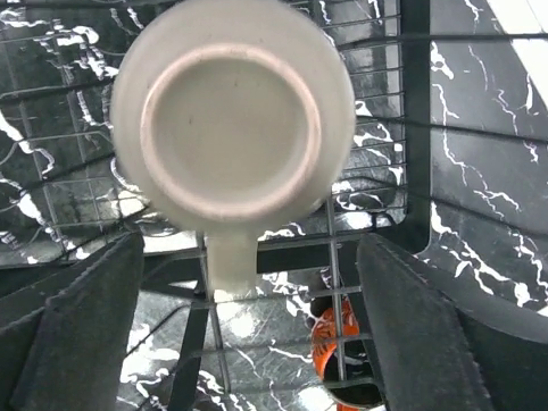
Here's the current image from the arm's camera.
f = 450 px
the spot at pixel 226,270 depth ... 12.1 cm
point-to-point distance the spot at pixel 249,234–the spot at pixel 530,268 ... 37.6 cm
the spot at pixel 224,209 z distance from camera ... 10.5 cm
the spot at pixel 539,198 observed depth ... 38.1 cm
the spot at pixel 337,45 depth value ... 33.0 cm
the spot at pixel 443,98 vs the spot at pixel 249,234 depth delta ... 23.4 cm
